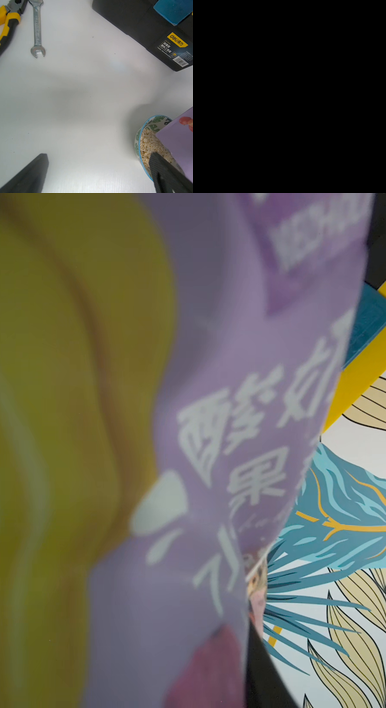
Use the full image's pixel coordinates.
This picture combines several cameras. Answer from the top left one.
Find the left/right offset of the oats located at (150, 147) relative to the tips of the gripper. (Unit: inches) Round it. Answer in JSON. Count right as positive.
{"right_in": 4}

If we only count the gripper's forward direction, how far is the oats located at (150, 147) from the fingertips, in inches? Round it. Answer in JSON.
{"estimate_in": 4}

